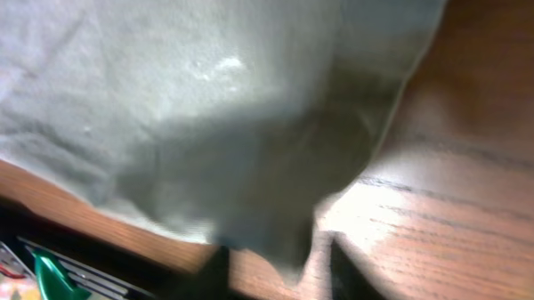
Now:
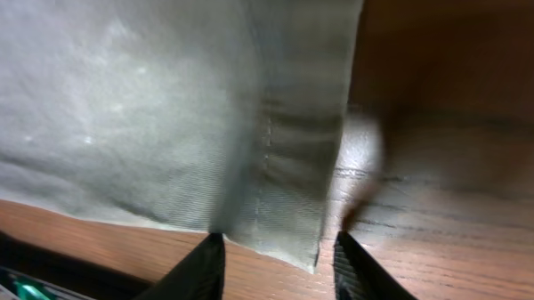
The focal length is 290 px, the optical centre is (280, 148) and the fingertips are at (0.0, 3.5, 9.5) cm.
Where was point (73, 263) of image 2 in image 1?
[91, 241]
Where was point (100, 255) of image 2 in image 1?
[121, 236]
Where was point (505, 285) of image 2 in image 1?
[482, 283]
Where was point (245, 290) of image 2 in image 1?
[256, 278]
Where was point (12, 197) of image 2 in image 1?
[52, 178]
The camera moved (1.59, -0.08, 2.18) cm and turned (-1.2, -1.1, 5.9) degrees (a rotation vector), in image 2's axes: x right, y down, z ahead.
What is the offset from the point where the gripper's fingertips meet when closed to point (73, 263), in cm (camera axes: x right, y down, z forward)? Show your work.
Match in image 1: (91, 241)
Lens distortion: small
With the camera's turn undone = (91, 241) rotated by (1.2, 1.1, -5.9) degrees = (110, 252)
Parallax in x = 110 − 73 = 37 px
Pixels from centre = 110 − 280 = -170 px
Depth = (focal length × move right − pixels from centre × move ahead) ÷ parallax = (290 × 1.59 − (-170) × 2.18) ÷ 37 = (461.1 − (-370.6)) ÷ 37 = 831.7 ÷ 37 = 22.5 cm
Right of the camera ≈ -16.3 cm
Down from the camera ≈ 9.0 cm
Offset = (right, down, depth) − fingertips = (-16.3, 9.0, 22.5) − (0.0, 3.5, 9.5) = (-16.3, 5.5, 13.0) cm
If I closed now, would that point be between the fingertips? no
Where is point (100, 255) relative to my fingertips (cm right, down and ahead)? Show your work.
Match in image 1: (121, 236)
Lens distortion: small
With the camera's turn undone = (121, 236) rotated by (1.2, 1.1, -5.9) degrees = (139, 244)
Parallax in x = 139 − 100 = 39 px
Pixels from centre = 139 − 280 = -141 px
Depth = (focal length × move right − pixels from centre × move ahead) ÷ parallax = (290 × 1.59 − (-141) × 2.18) ÷ 39 = (461.1 − (-307.38)) ÷ 39 = 768.48 ÷ 39 = 19.7 cm
Right of the camera ≈ -12.4 cm
Down from the camera ≈ 7.4 cm
Offset = (right, down, depth) − fingertips = (-12.4, 7.4, 19.7) − (0.0, 3.5, 9.5) = (-12.4, 3.9, 10.2) cm
If I closed now, would that point be between the fingertips? no
